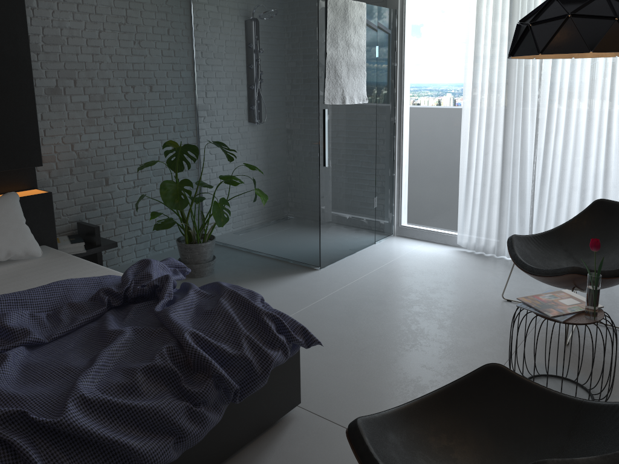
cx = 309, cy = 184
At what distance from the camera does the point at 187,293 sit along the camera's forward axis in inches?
86.2

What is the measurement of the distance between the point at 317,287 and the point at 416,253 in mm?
1149

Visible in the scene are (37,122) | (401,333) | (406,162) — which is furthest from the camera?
(406,162)

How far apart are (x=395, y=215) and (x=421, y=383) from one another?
2.59 meters

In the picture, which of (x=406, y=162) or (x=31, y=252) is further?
(x=406, y=162)

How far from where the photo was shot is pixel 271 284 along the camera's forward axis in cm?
396

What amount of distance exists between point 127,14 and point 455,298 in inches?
130

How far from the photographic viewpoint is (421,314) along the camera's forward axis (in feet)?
11.2

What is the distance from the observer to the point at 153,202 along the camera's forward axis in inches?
182

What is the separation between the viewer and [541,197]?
418 centimetres

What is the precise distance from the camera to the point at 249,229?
4.69m

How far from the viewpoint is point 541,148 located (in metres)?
4.19

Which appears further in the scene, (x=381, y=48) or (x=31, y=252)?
(x=381, y=48)

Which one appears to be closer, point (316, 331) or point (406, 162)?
point (316, 331)

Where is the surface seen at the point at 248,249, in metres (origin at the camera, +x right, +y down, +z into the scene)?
(-0.54, 0.58, 4.74)

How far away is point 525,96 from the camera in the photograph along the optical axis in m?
4.15

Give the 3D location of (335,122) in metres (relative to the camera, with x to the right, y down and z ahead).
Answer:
(0.21, -0.48, 4.21)

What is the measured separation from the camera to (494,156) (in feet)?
14.4

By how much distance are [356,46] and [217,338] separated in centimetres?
298

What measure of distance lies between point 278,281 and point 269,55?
1.77 meters

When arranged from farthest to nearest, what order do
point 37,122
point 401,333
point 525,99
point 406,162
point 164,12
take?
1. point 406,162
2. point 164,12
3. point 525,99
4. point 37,122
5. point 401,333

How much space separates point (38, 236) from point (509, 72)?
3.65 m

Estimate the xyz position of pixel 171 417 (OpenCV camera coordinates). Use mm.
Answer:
(-430, 725, 1662)
